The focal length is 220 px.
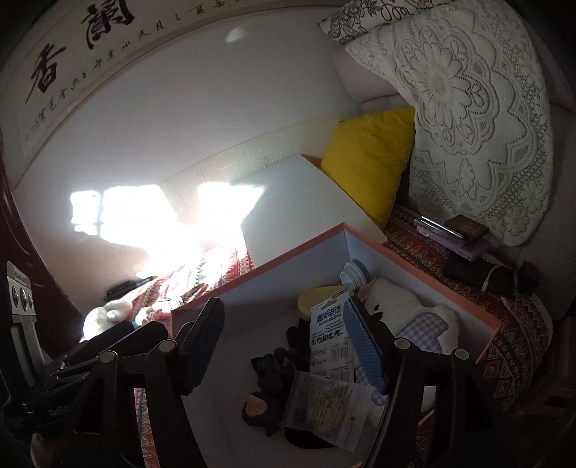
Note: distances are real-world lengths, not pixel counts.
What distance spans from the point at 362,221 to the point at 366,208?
0.047 m

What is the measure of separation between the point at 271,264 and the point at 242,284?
0.055m

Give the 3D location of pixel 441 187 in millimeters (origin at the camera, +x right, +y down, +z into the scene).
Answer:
(395, -143, 435)

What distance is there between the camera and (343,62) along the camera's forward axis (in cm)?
52.1

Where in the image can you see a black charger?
(504, 277)

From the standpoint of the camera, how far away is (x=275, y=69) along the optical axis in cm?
60.7

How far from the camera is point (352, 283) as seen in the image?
362mm

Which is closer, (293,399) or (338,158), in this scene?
(293,399)

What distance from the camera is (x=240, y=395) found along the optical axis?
10.52 inches

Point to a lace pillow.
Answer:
(468, 119)

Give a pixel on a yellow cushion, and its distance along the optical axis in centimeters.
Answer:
[371, 169], 51.5 centimeters

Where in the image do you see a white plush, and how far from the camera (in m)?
(403, 301), 0.231 m

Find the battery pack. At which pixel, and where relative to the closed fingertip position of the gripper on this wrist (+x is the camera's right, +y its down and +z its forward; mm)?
(328, 331), offset (59, 81, 149)

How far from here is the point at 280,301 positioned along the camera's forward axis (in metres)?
0.378

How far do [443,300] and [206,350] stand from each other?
0.784ft

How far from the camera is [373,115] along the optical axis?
20.59 inches

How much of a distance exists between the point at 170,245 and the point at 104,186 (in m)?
0.370

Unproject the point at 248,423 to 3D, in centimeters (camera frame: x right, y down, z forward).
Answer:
(-4.3, 22.2, 20.6)

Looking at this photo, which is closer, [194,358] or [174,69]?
[194,358]

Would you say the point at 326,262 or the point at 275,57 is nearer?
the point at 326,262

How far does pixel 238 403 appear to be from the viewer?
0.256 metres

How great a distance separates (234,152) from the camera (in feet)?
2.354
